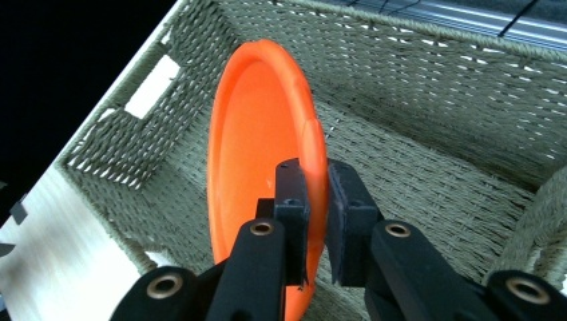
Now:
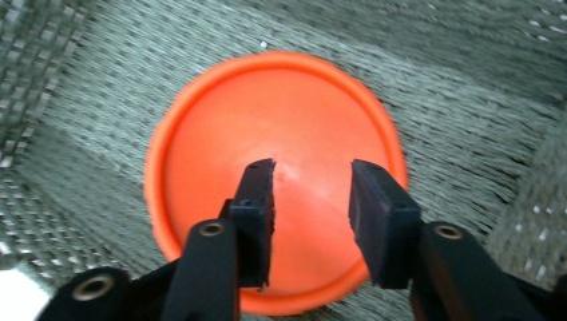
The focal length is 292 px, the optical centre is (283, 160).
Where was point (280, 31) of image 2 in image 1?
[344, 121]
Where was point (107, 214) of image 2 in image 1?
[204, 232]
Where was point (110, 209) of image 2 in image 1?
[206, 228]
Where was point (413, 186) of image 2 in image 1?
[432, 236]
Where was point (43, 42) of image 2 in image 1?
[183, 110]
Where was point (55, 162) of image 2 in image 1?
[170, 190]
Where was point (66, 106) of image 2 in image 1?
[185, 152]
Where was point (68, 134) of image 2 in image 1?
[183, 171]
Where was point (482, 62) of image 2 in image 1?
[482, 157]
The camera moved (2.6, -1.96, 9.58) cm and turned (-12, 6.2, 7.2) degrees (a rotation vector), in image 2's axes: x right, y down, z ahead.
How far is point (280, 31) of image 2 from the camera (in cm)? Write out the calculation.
In image 1: (344, 121)
Lens distortion: small
With the camera's turn undone = (344, 121) rotated by (12, -6.2, -7.2) degrees = (305, 51)
Disparity in x = 305 − 280 = 25 px
Pixels from centre = 305 − 283 = 22 px
Depth = (focal length × move right − pixels from centre × move ahead) ÷ disparity = (292 × 2.6 − 22 × 9.58) ÷ 25 = (759.2 − 210.76) ÷ 25 = 548.44 ÷ 25 = 21.9 cm
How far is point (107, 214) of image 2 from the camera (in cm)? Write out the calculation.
In image 1: (204, 232)
Lens distortion: small
With the camera's turn undone = (204, 232) rotated by (12, -6.2, -7.2) degrees = (178, 182)
Disparity in x = 178 − 107 = 71 px
Pixels from centre = 178 − 283 = -105 px
Depth = (focal length × move right − pixels from centre × move ahead) ÷ disparity = (292 × 2.6 − (-105) × 9.58) ÷ 71 = (759.2 − (-1005.9)) ÷ 71 = 1765.1 ÷ 71 = 24.9 cm
